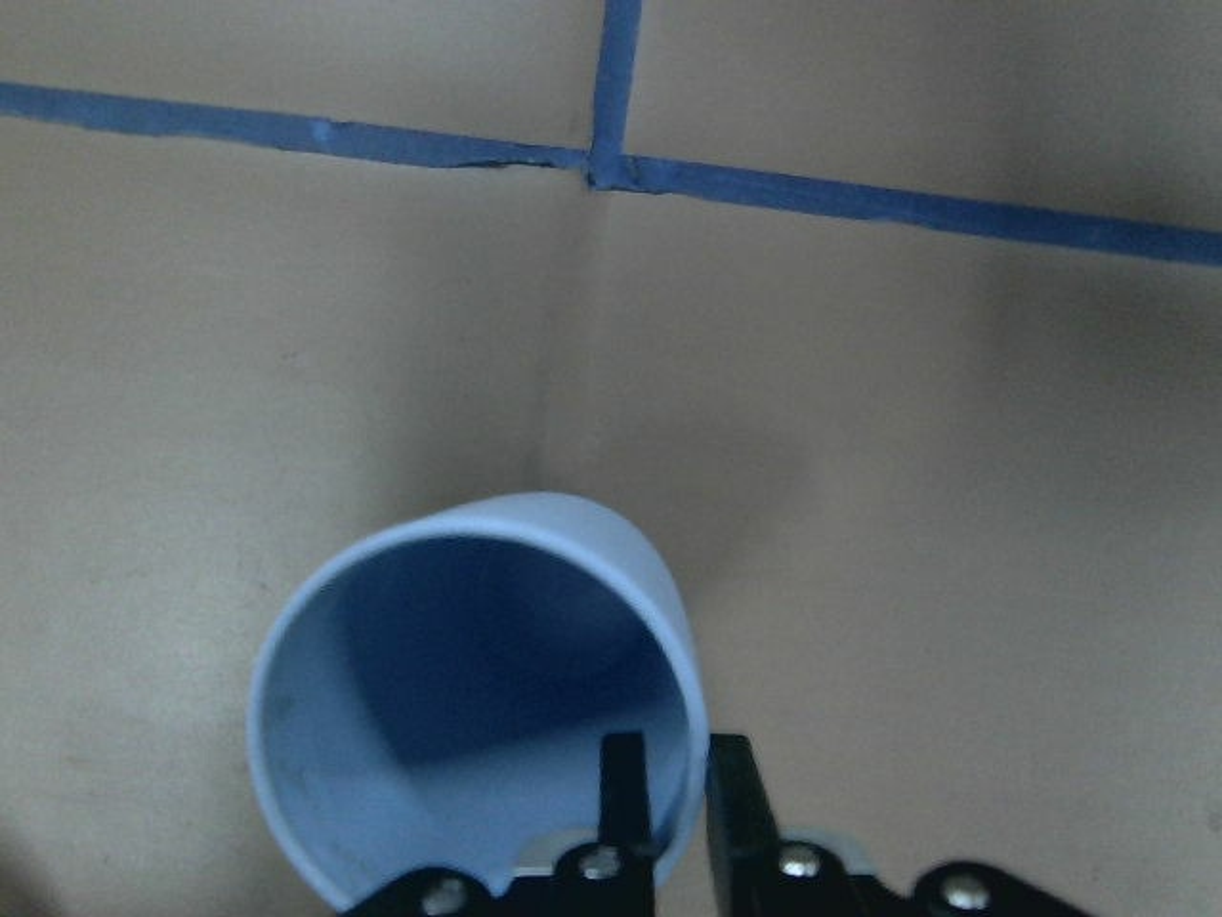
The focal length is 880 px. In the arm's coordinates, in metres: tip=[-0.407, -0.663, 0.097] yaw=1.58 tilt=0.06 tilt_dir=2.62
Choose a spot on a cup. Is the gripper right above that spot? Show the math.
Cup: at (447, 673)
Where the gripper would land: (680, 763)
Offset right in the picture ≈ -0.053 m
Offset up in the picture ≈ 0.001 m
Picture right, in the arm's axes = (cos(yaw), sin(yaw)) = (cos(1.58), sin(1.58)) = (-0.009, 1.000)
Picture up, in the arm's axes = (-sin(yaw), cos(yaw)) = (-1.000, -0.009)
Move = offset right × picture right + offset up × picture up = -0.053 × (-0.009, 1.000) + 0.001 × (-1.000, -0.009) = (-0.001, -0.053) m
Goal = tip + move = (-0.407, -0.663) + (-0.001, -0.053) = (-0.408, -0.716) m
Distance to move = √((-0.001)² + (-0.053)²) = 0.053 m
Lined up (within 0.02 m)? 0.053 ≥ 0.02, so no
